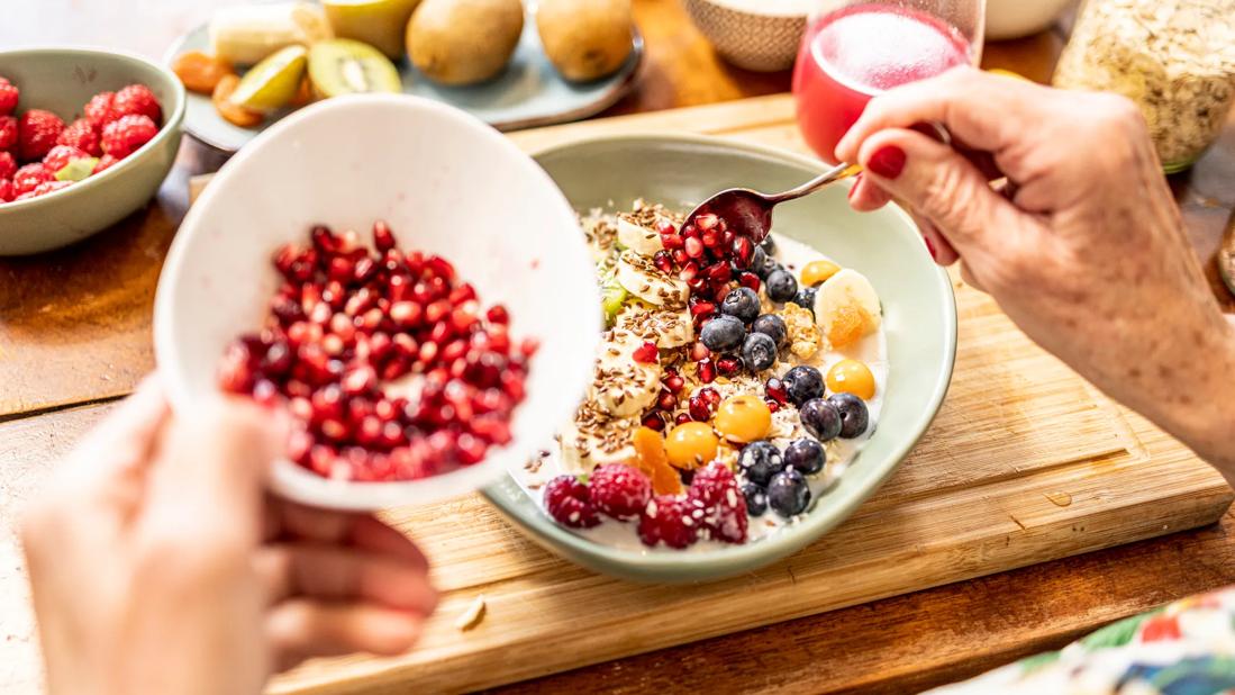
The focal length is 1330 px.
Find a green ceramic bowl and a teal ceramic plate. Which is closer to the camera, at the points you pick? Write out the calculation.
Green ceramic bowl: pixel (818, 228), depth ≈ 61.3 cm
Teal ceramic plate: pixel (486, 99), depth ≈ 70.5 cm
Compare the depths: 61.3 < 70.5
Answer: green ceramic bowl
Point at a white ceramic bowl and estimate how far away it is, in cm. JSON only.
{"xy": [425, 214], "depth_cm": 48.1}
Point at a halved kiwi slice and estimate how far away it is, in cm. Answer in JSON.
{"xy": [350, 69], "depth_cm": 68.5}
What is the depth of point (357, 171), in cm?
46.8
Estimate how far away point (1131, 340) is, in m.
0.46
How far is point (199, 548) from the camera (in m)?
0.35
